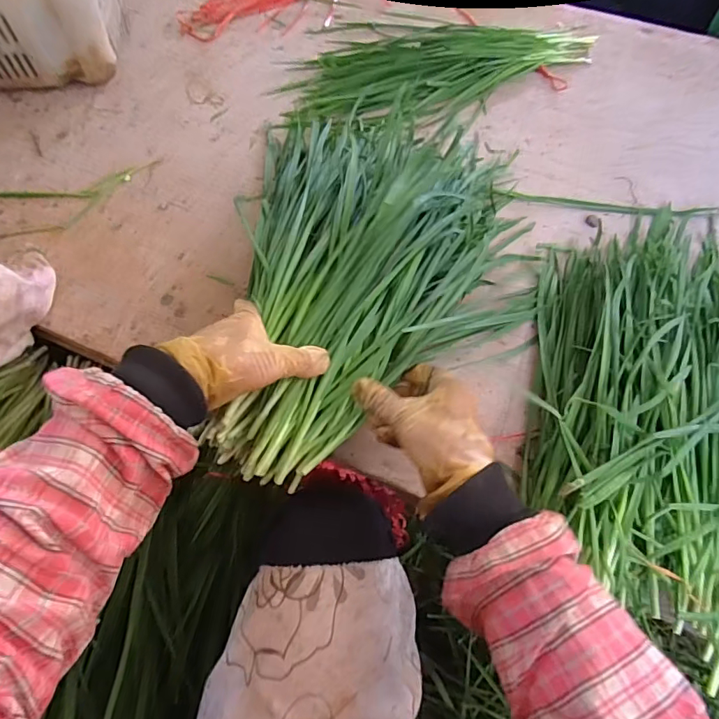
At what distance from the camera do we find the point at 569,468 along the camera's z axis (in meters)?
0.397

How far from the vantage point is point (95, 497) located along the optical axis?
25.8 centimetres

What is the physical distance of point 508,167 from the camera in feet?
2.080

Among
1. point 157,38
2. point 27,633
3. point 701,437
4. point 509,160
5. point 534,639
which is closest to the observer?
point 27,633

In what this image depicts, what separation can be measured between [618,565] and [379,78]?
66.3 centimetres

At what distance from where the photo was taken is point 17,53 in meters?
0.620

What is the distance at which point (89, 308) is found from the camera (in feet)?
1.648

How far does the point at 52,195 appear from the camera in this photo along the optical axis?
0.583 m

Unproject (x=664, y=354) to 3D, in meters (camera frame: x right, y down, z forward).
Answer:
(0.290, -0.005, 0.454)

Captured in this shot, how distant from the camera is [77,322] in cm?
49.4

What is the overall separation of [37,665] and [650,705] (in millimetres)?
304

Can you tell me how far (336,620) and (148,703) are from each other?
0.281m

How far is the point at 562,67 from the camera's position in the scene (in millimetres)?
744

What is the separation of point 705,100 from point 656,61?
10.6 cm

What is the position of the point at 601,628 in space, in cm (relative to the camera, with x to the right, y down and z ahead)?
(13.1, 14.6, 26.0)

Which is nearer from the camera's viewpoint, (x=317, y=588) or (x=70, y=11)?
(x=317, y=588)

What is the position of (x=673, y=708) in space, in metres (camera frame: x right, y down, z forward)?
(0.157, 0.175, 0.240)

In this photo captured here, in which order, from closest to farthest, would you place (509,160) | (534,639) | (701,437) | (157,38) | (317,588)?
(534,639) → (317,588) → (701,437) → (509,160) → (157,38)

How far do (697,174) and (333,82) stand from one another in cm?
51.3

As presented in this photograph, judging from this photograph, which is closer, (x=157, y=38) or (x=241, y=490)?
(x=241, y=490)

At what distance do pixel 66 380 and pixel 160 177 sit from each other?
41.4 centimetres

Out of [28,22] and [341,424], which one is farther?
[28,22]

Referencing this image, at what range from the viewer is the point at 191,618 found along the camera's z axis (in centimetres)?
52.3
